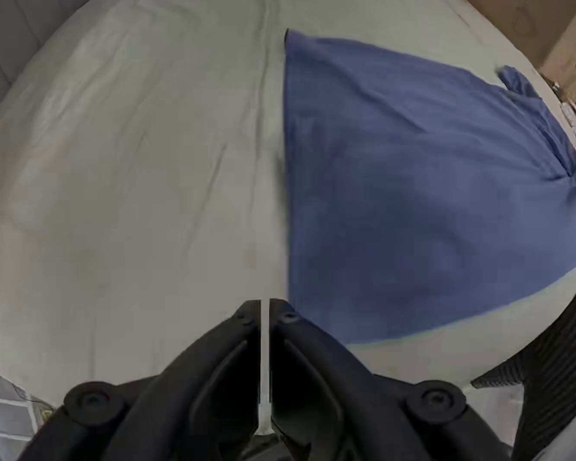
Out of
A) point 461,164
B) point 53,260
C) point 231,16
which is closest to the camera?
point 53,260

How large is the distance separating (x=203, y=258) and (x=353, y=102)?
0.20 meters

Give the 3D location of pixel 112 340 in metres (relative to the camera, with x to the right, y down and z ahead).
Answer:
(-0.131, 0.090, 0.145)

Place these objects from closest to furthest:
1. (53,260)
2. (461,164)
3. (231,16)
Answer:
(53,260)
(461,164)
(231,16)

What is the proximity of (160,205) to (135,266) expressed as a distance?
53 mm

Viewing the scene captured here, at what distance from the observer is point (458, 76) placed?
0.868ft

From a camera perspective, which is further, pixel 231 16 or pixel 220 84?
pixel 231 16

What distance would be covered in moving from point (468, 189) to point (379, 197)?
4.32 inches

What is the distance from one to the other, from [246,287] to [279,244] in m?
0.04

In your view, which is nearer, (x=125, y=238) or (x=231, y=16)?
(x=125, y=238)

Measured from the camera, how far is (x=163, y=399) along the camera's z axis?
4.8 cm

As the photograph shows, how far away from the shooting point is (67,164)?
178 millimetres

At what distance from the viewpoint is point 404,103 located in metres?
0.23

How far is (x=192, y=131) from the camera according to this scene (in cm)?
19.8

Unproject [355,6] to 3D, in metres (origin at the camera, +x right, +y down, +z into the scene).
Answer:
(0.135, -0.394, 0.304)

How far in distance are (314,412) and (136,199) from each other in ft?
0.63

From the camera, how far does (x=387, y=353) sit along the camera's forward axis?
16.3 cm

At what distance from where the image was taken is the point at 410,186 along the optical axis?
0.655ft

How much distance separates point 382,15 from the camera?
0.30 meters

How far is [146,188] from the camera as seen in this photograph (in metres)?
0.18

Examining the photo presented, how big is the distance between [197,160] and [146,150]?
0.180 ft

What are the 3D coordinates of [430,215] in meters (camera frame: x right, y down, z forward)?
(0.126, -0.010, 0.195)
